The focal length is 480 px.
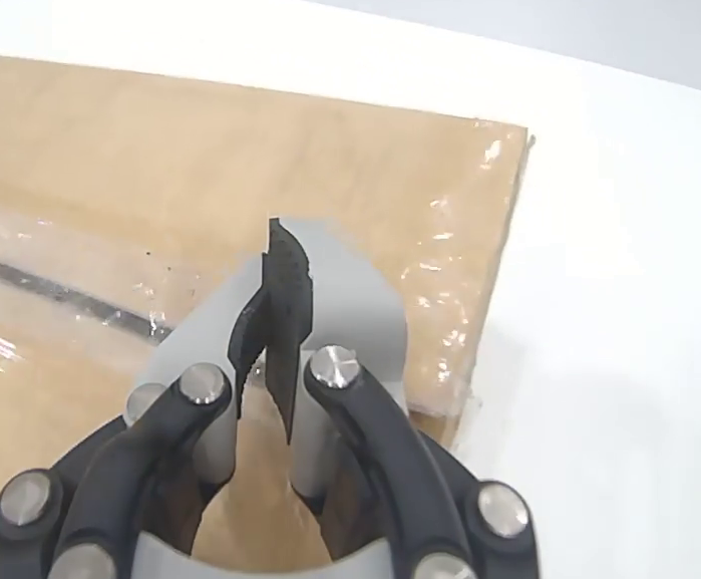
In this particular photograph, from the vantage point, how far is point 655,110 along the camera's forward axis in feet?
1.265

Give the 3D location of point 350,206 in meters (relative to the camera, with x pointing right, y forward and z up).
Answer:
(-0.002, 0.176, 0.029)

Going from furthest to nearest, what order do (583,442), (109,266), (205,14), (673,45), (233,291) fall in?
(673,45)
(205,14)
(583,442)
(109,266)
(233,291)

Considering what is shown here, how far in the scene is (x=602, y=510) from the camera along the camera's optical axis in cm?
28.3

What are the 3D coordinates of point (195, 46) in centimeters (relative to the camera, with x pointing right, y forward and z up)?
(-16.8, 47.5, 25.6)

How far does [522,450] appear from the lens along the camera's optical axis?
29.8 cm

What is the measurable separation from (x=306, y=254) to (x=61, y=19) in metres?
0.632

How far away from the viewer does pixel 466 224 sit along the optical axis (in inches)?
6.63

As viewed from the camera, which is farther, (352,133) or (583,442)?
(583,442)

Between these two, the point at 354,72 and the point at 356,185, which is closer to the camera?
the point at 356,185

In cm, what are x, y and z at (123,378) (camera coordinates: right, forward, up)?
(-7.8, 15.4, -3.1)

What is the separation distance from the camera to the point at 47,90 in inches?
8.86

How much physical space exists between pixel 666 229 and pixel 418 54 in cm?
24.4

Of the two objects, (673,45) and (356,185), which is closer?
(356,185)

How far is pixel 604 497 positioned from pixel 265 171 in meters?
0.255

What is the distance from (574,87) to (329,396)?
0.408m

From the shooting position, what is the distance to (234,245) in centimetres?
17.1

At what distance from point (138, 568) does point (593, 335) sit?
0.316 m

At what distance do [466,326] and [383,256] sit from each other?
0.035m

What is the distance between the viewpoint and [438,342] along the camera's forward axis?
147 mm

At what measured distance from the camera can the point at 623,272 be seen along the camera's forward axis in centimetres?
33.7

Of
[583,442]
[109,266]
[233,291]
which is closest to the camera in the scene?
[233,291]

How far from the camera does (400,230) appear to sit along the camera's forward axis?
0.169 m
